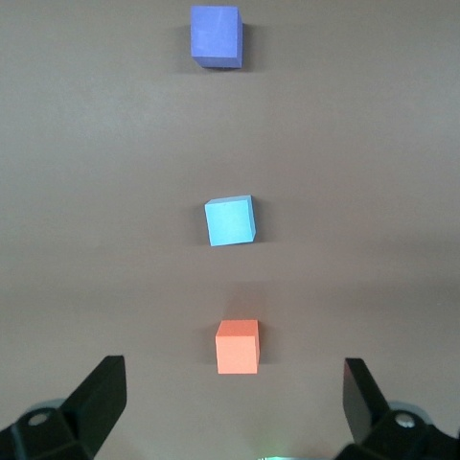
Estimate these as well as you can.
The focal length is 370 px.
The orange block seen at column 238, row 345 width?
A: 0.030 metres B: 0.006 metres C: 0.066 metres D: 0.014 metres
C
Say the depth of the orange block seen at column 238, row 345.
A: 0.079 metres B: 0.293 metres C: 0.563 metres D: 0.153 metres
C
